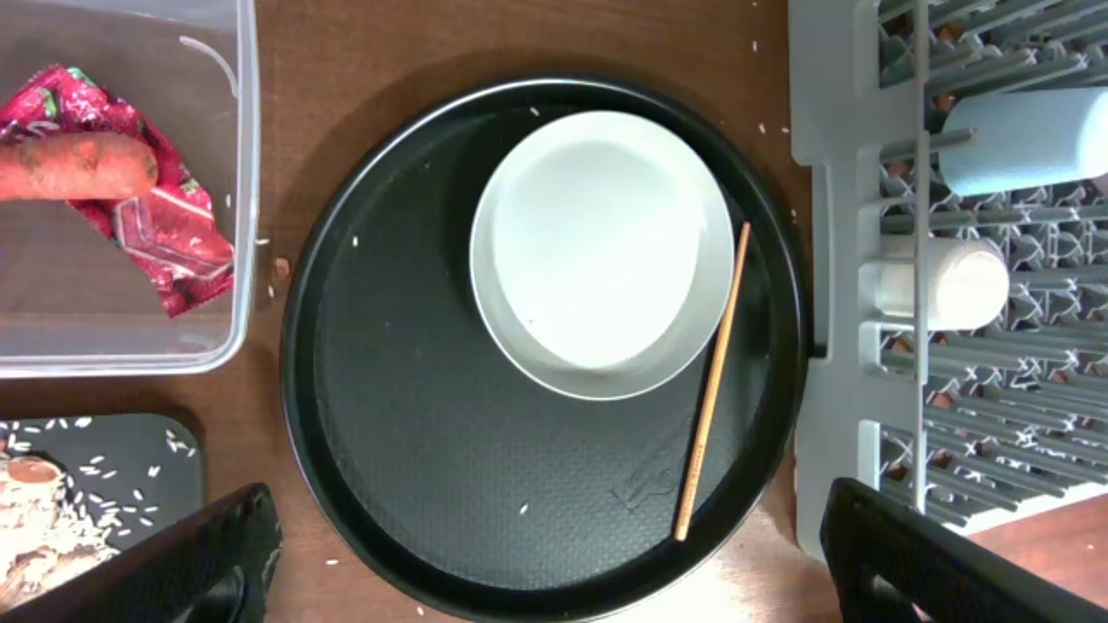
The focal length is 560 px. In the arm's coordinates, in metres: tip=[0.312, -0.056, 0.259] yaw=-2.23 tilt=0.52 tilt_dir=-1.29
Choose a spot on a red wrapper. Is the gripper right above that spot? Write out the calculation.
Red wrapper: pixel (160, 224)
Where the gripper would land: (415, 346)
Offset right in the image ≈ -0.132 m
Offset up in the image ≈ 0.067 m
Image right, in the arm's axes = (cos(yaw), sin(yaw)) = (cos(-2.23), sin(-2.23)) = (-0.612, -0.790)
Image up, in the arm's axes = (-sin(yaw), cos(yaw)) = (0.790, -0.612)
Move = offset right × image right + offset up × image up = -0.132 × (-0.612, -0.790) + 0.067 × (0.790, -0.612) = (0.134, 0.063) m
Goal = tip + move = (0.312, -0.056) + (0.134, 0.063) = (0.446, 0.007) m
Distance to move = √(0.134² + 0.063²) = 0.148 m
Lined up (within 0.02 m)? 0.148 ≥ 0.02, so no
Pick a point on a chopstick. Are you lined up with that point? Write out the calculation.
Chopstick: pixel (745, 236)
Where the gripper would land: (415, 346)
Offset right in the image ≈ 0.236 m
Offset up in the image ≈ 0.076 m
Image right, in the arm's axes = (cos(yaw), sin(yaw)) = (cos(-2.23), sin(-2.23)) = (-0.612, -0.790)
Image up, in the arm's axes = (-sin(yaw), cos(yaw)) = (0.790, -0.612)
Move = offset right × image right + offset up × image up = 0.236 × (-0.612, -0.790) + 0.076 × (0.790, -0.612) = (-0.084, -0.233) m
Goal = tip + move = (0.312, -0.056) + (-0.084, -0.233) = (0.228, -0.289) m
Distance to move = √((-0.084)² + (-0.233)²) = 0.248 m
Lined up (within 0.02 m)? 0.248 ≥ 0.02, so no
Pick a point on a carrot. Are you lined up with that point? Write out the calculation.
Carrot: pixel (94, 165)
Where the gripper would land: (415, 346)
Offset right in the image ≈ -0.151 m
Offset up in the image ≈ 0.093 m
Image right, in the arm's axes = (cos(yaw), sin(yaw)) = (cos(-2.23), sin(-2.23)) = (-0.612, -0.790)
Image up, in the arm's axes = (-sin(yaw), cos(yaw)) = (0.790, -0.612)
Move = offset right × image right + offset up × image up = -0.151 × (-0.612, -0.790) + 0.093 × (0.790, -0.612) = (0.166, 0.062) m
Goal = tip + move = (0.312, -0.056) + (0.166, 0.062) = (0.478, 0.006) m
Distance to move = √(0.166² + 0.062²) = 0.177 m
Lined up (within 0.02 m)? 0.177 ≥ 0.02, so no
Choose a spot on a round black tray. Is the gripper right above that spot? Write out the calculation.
Round black tray: pixel (494, 485)
Where the gripper would land: (415, 346)
Offset right in the image ≈ 0.051 m
Offset up in the image ≈ -0.093 m
Image right, in the arm's axes = (cos(yaw), sin(yaw)) = (cos(-2.23), sin(-2.23)) = (-0.612, -0.790)
Image up, in the arm's axes = (-sin(yaw), cos(yaw)) = (0.790, -0.612)
Move = offset right × image right + offset up × image up = 0.051 × (-0.612, -0.790) + (-0.093) × (0.790, -0.612) = (-0.105, 0.017) m
Goal = tip + move = (0.312, -0.056) + (-0.105, 0.017) = (0.207, -0.039) m
Distance to move = √((-0.105)² + 0.017²) = 0.106 m
Lined up (within 0.02 m)? 0.106 ≥ 0.02, so no
